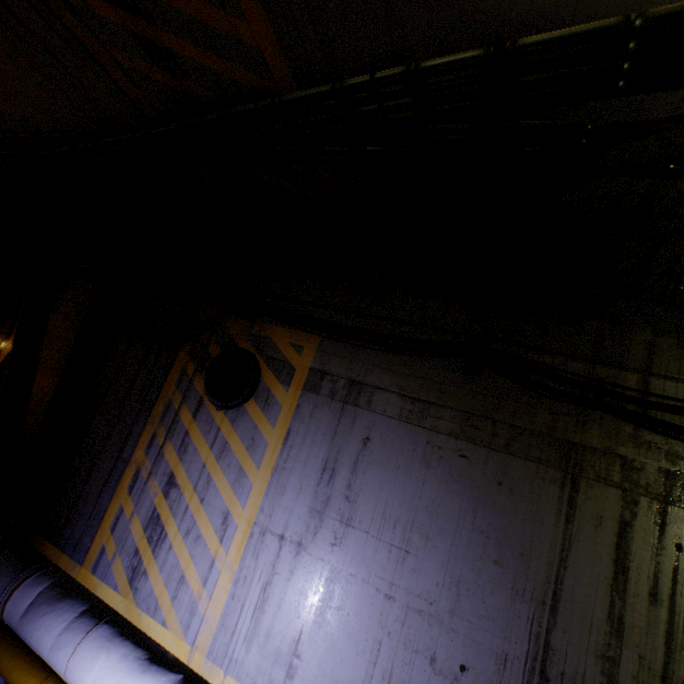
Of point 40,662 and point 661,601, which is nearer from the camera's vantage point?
point 661,601

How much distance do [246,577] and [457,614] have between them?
85.5 inches

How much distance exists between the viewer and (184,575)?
3.98 m

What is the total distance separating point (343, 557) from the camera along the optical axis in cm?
357

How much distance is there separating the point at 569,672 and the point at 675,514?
1.56 metres

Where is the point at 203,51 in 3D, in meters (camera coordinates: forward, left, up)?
(2.96, 1.17, 2.44)

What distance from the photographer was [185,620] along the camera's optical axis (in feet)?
12.5

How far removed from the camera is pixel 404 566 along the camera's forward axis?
3384 millimetres

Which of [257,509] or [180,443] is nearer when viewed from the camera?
[257,509]

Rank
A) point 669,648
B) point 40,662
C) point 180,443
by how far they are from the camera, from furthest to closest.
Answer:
point 180,443, point 40,662, point 669,648

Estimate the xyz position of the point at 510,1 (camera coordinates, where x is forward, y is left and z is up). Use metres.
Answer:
(2.02, -0.97, 1.95)

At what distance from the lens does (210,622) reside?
373cm

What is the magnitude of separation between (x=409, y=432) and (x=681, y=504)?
231cm

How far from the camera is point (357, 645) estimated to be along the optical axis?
129 inches

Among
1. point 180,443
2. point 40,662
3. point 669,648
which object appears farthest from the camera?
point 180,443

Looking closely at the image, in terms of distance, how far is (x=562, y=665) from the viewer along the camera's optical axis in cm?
284

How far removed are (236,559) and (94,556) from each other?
2055 mm

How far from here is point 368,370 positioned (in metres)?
4.15

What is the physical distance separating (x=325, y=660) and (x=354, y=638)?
0.36 metres

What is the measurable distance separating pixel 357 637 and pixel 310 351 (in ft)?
9.74

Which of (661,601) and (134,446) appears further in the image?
(134,446)

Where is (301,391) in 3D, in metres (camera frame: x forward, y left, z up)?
(4.32, 0.51, -0.63)

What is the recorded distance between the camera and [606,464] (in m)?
3.19
